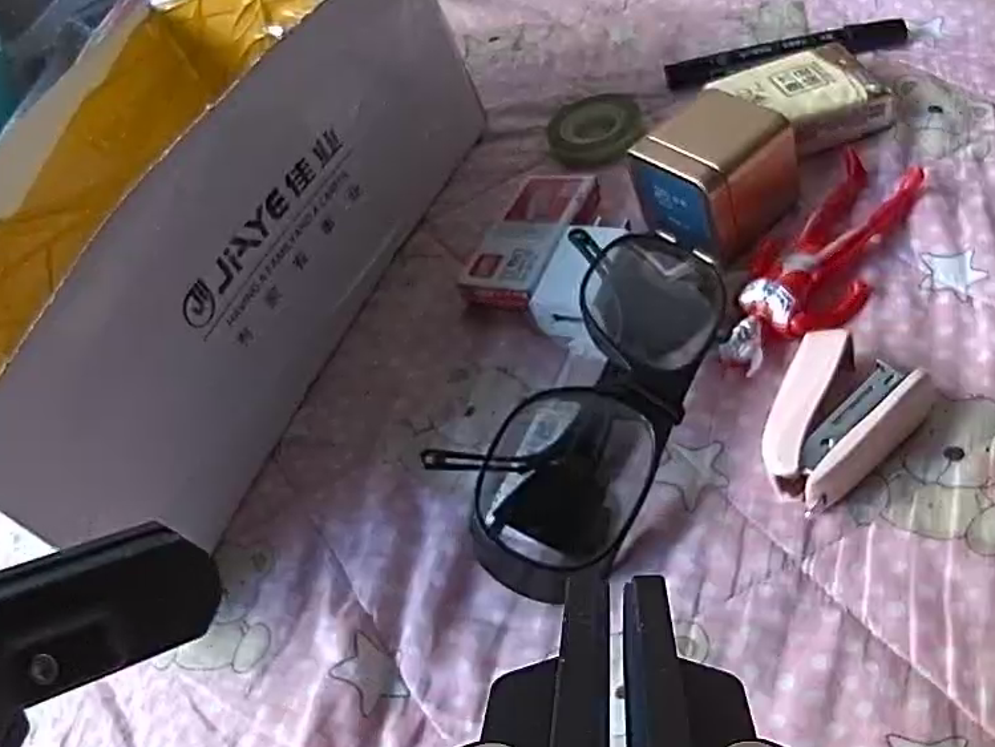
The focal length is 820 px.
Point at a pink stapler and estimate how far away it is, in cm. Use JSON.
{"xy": [837, 420], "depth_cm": 25.7}
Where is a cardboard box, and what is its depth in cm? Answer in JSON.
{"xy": [114, 318], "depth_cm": 24.3}
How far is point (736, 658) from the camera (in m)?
0.229
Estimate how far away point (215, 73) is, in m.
0.463
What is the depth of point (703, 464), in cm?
27.3
